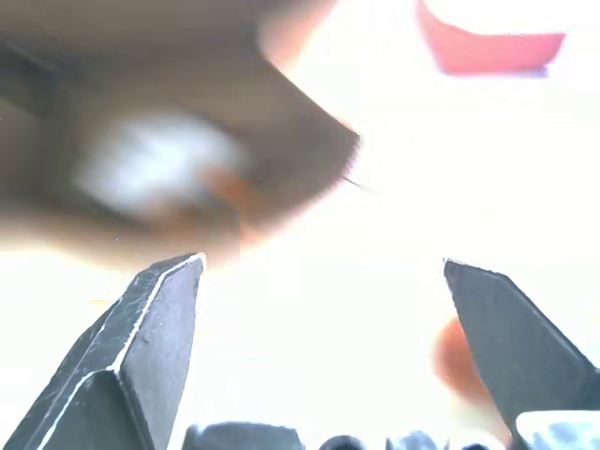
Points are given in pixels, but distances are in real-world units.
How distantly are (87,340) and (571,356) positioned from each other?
82mm

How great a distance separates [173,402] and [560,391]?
72mm

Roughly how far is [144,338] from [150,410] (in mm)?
13

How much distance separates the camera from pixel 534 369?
0.069m

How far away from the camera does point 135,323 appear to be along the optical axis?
0.212 ft

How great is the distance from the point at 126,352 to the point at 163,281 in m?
0.020

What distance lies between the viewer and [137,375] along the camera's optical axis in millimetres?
61

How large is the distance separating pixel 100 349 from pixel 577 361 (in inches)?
3.08

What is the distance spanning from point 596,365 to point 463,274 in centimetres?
3.8

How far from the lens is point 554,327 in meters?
0.065

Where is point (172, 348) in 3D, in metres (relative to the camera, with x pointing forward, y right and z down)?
(0.077, -0.026, 0.026)

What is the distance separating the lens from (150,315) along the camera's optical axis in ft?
0.222

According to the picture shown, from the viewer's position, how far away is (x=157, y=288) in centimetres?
7.4

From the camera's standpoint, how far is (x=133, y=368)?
61 millimetres

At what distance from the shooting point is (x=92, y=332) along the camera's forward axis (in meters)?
0.064

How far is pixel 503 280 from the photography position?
0.253ft

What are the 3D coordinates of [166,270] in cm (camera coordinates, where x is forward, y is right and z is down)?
(8.2, -2.9, 1.0)

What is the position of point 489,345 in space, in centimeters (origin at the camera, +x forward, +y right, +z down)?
(8.3, 4.4, 2.7)
